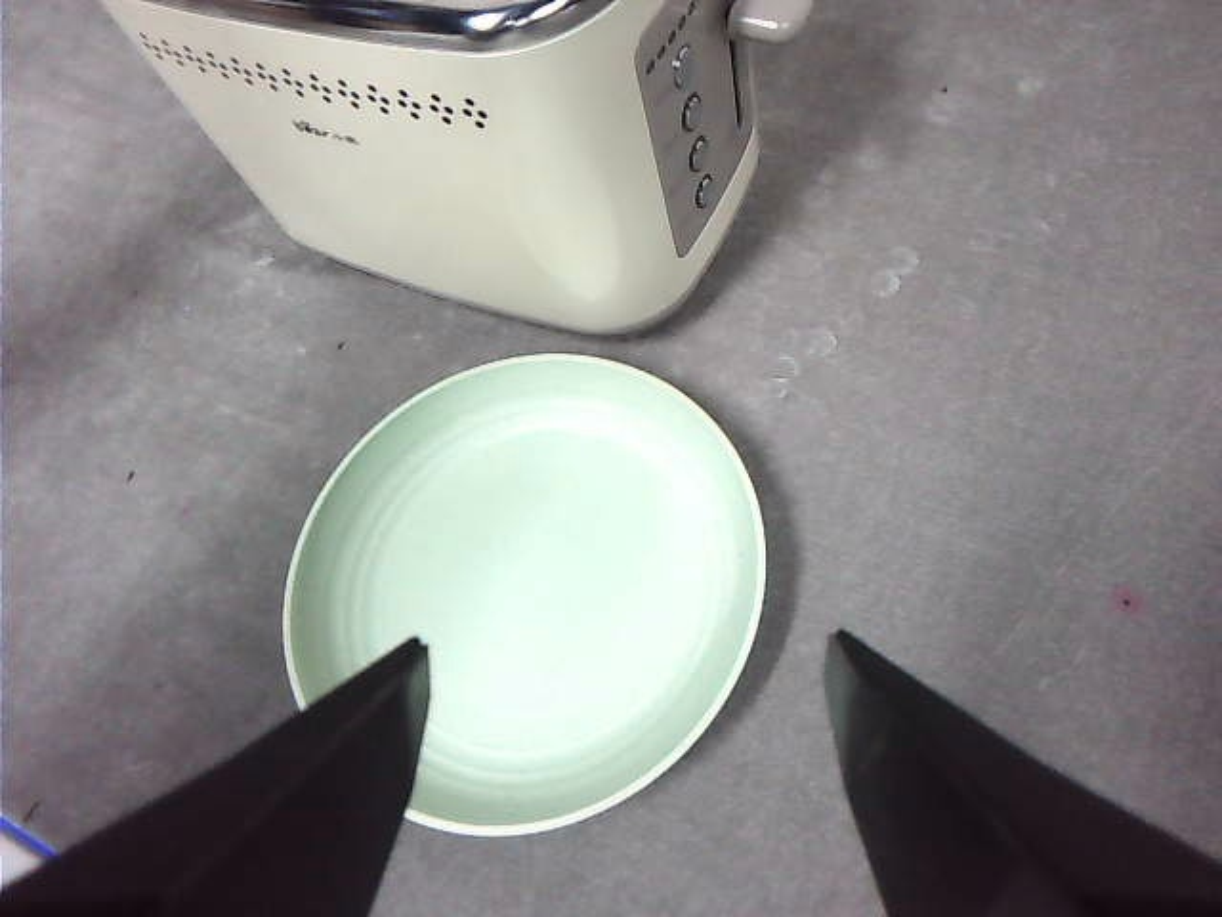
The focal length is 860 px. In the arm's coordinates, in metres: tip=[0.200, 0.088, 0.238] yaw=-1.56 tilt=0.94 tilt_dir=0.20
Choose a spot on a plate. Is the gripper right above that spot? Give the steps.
Plate: pixel (545, 520)
Going straight down, the gripper lands at: (773, 854)
Error right in the picture: about -0.087 m
Error up in the picture: about 0.132 m
Picture right, in the arm's axes = (cos(yaw), sin(yaw)) = (cos(-1.56), sin(-1.56)) = (0.011, -1.000)
Picture up, in the arm's axes = (-sin(yaw), cos(yaw)) = (1.000, 0.011)
Move = error right * picture right + error up * picture up = -0.087 * (0.011, -1.000) + 0.132 * (1.000, 0.011) = (0.131, 0.088) m
New position = tip + move = (0.200, 0.088) + (0.131, 0.088) = (0.331, 0.176) m
Length of the move = sqrt(0.131^2 + 0.088^2) = 0.158 m
Lined up (within 0.02 m)? 0.158 >= 0.02, so no
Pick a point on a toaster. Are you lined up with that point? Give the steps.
Toaster: pixel (541, 161)
Going straight down, the gripper lands at: (773, 854)
Error right in the picture: about -0.052 m
Error up in the picture: about 0.208 m
Picture right, in the arm's axes = (cos(yaw), sin(yaw)) = (cos(-1.56), sin(-1.56)) = (0.011, -1.000)
Picture up, in the arm's axes = (-sin(yaw), cos(yaw)) = (1.000, 0.011)
Move = error right * picture right + error up * picture up = -0.052 * (0.011, -1.000) + 0.208 * (1.000, 0.011) = (0.207, 0.054) m
New position = tip + move = (0.200, 0.088) + (0.207, 0.054) = (0.407, 0.142) m
Length of the move = sqrt(0.207^2 + 0.054^2) = 0.214 m
Lined up (within 0.02 m)? 0.214 >= 0.02, so no
